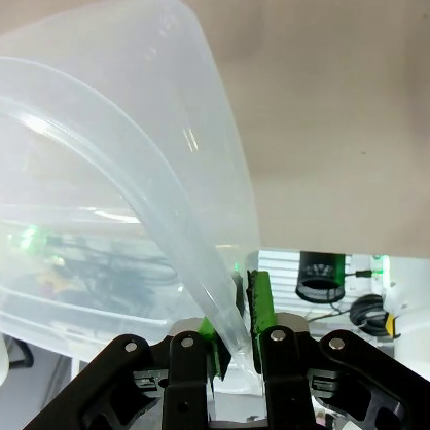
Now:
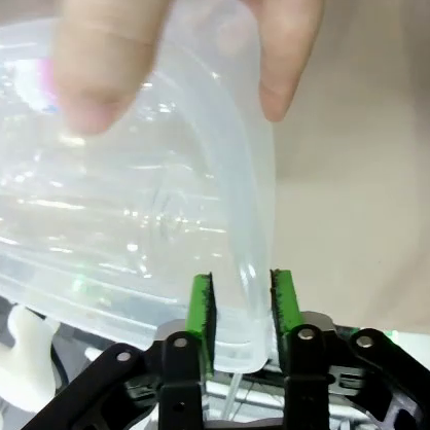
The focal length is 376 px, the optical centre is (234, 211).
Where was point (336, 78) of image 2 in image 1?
out of view
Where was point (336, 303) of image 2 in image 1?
[316, 224]
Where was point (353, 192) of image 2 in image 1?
[322, 53]
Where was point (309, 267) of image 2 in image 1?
[277, 174]
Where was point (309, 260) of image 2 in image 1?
[276, 163]
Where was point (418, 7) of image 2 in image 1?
out of view
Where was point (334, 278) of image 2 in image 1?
[310, 186]
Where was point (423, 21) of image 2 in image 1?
out of view
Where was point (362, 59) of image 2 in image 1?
out of view
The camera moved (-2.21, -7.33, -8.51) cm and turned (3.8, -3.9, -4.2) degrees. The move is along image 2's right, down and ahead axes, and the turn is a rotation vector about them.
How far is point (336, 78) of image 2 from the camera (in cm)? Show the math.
Same point in image 1: out of view, so can't triangulate
Depth ≈ 26.3 cm
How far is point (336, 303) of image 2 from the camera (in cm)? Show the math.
Same point in image 1: (316, 224)
Lens distortion: too large to triangulate
Depth ≈ 46.3 cm
